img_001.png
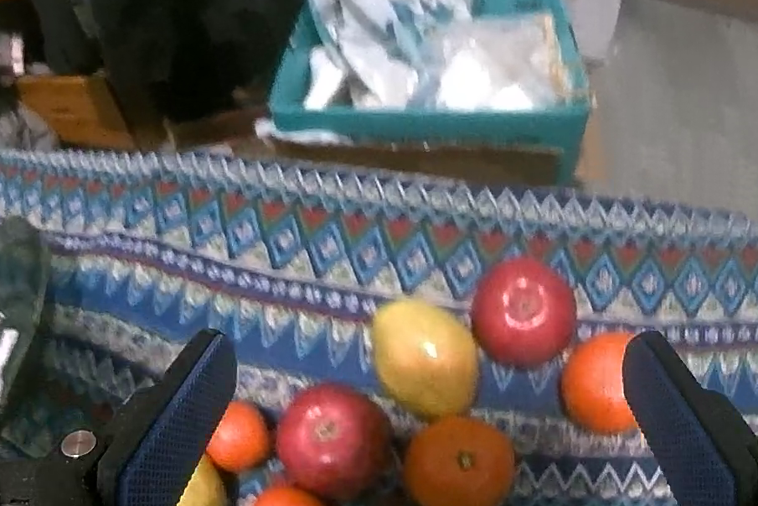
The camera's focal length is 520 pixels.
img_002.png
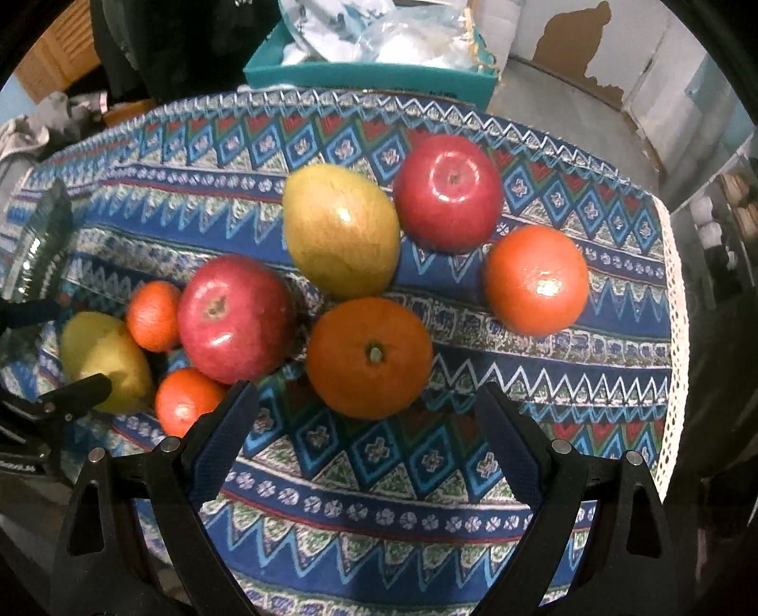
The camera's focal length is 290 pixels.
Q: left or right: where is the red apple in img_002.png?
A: Left
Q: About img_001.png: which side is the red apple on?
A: Right
